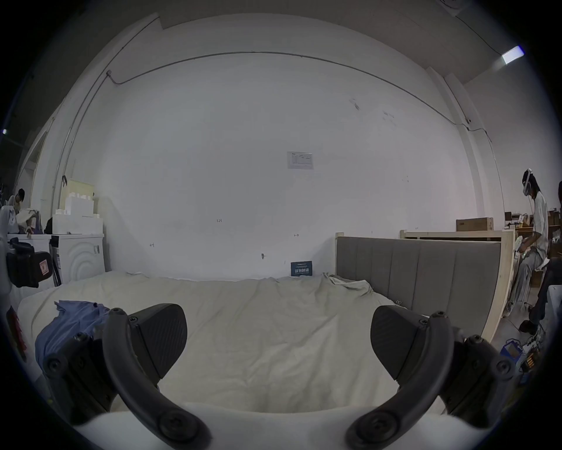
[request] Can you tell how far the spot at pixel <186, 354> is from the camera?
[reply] About 34 centimetres
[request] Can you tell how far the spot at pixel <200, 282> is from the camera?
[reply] About 106 centimetres
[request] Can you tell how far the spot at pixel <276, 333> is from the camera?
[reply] About 50 centimetres
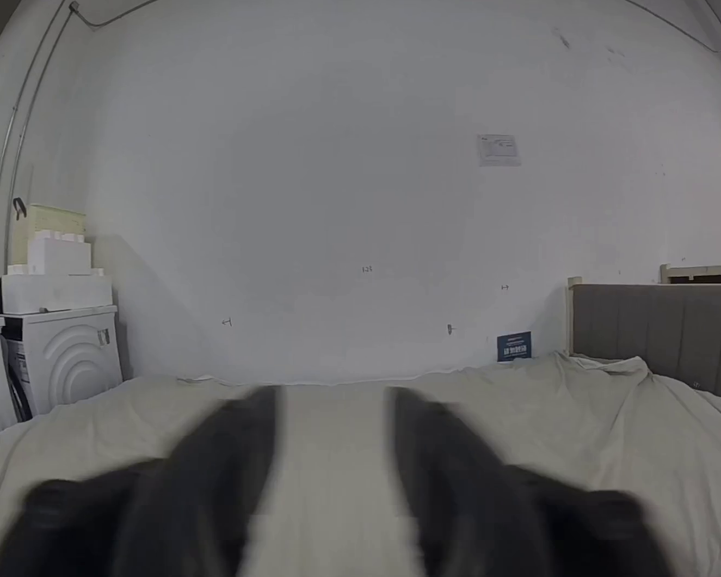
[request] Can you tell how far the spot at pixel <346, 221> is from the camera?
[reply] About 129 centimetres
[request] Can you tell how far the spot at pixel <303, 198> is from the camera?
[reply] About 129 centimetres
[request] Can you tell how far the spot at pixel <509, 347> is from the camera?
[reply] About 129 centimetres
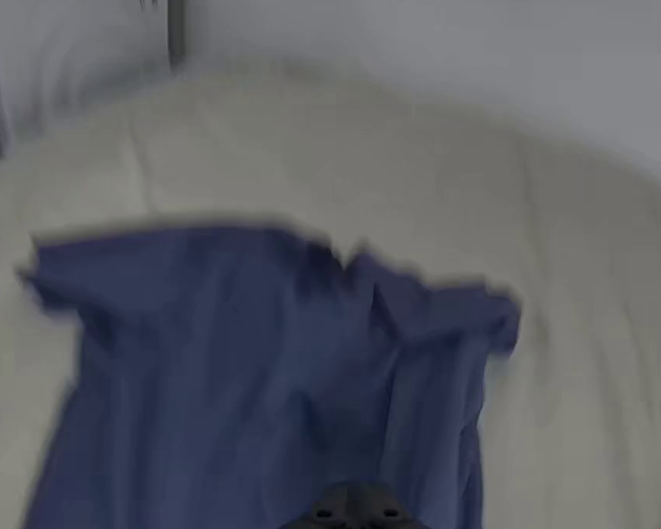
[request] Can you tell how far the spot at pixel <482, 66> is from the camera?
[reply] About 97 centimetres
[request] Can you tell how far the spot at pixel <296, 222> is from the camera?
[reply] About 49 centimetres
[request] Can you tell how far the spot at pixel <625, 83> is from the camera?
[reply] About 84 centimetres
